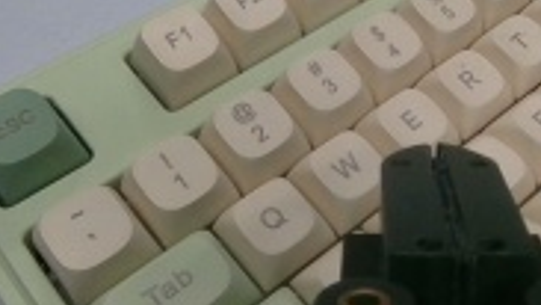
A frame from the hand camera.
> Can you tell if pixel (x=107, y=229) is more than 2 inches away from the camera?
Yes
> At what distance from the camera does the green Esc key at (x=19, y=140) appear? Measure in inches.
5.2 inches.
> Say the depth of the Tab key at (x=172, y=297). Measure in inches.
That's 4.6 inches.
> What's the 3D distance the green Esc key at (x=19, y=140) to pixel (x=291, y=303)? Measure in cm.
I get 6.1 centimetres.
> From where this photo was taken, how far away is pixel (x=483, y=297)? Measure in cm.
Its depth is about 7.2 centimetres.
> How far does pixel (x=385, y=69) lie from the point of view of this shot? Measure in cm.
It's about 14.4 centimetres away.
